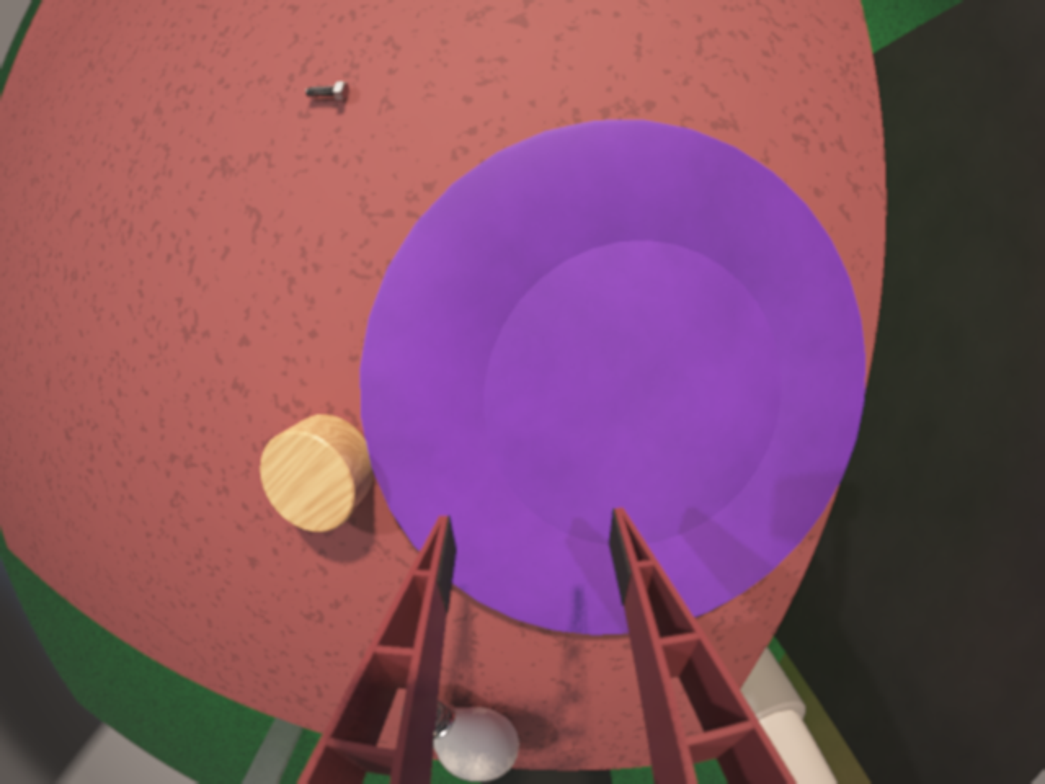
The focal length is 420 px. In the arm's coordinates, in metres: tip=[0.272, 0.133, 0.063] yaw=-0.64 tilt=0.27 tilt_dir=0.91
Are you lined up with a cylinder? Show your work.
Cylinder: at (317, 472)
Going straight down, the gripper lands at: (528, 463)
Gap right in the picture ≈ -0.095 m
Gap up in the picture ≈ 0.008 m (measured in the arm's xy plane; from this camera angle, the point appears below the landing spot)
Picture right, in the arm's axes = (cos(yaw), sin(yaw)) = (cos(-0.64), sin(-0.64)) = (0.802, -0.597)
Picture up, in the arm's axes = (-sin(yaw), cos(yaw)) = (0.597, 0.802)
Move = gap right × picture right + gap up × picture up = -0.095 × (0.802, -0.597) + 0.008 × (0.597, 0.802) = (-0.071, 0.063) m
New position = tip + move = (0.272, 0.133) + (-0.071, 0.063) = (0.201, 0.196) m
Length of the move = √((-0.071)² + 0.063²) = 0.095 m
Lined up (within 0.02 m)? 0.095 ≥ 0.02, so no
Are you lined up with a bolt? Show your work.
Bolt: at (330, 90)
Going straight down, the gripper lands at: (528, 463)
Gap right in the picture ≈ -0.090 m
Gap up in the picture ≈ 0.195 m
Picture right, in the arm's axes = (cos(yaw), sin(yaw)) = (cos(-0.64), sin(-0.64)) = (0.802, -0.597)
Picture up, in the arm's axes = (-sin(yaw), cos(yaw)) = (0.597, 0.802)
Move = gap right × picture right + gap up × picture up = -0.090 × (0.802, -0.597) + 0.195 × (0.597, 0.802) = (0.044, 0.210) m
New position = tip + move = (0.272, 0.133) + (0.044, 0.210) = (0.316, 0.343) m
Length of the move = √(0.044² + 0.210²) = 0.215 m
Lined up (within 0.02 m)? 0.215 ≥ 0.02, so no
